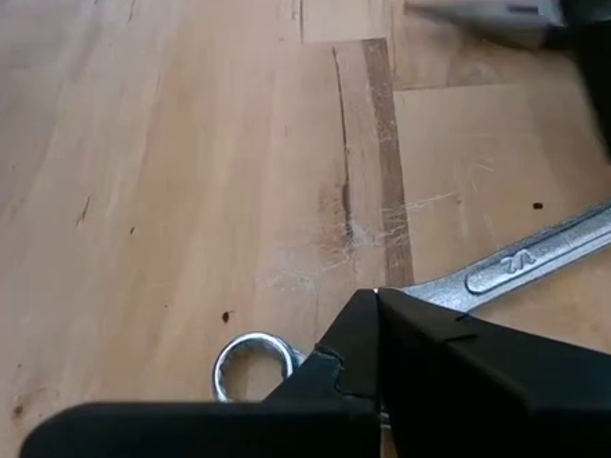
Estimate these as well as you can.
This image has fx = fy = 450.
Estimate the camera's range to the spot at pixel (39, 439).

Roughly 1.4 in.

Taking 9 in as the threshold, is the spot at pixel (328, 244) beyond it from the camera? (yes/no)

No.

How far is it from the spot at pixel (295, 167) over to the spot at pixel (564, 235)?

Roughly 2.7 in.

